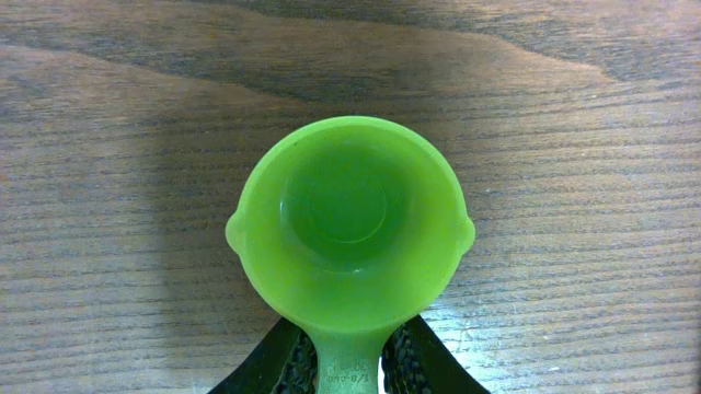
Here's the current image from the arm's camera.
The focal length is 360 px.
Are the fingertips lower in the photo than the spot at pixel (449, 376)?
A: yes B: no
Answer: B
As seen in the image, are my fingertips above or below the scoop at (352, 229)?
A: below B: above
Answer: A
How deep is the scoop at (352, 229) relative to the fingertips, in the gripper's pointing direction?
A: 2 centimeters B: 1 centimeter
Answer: B
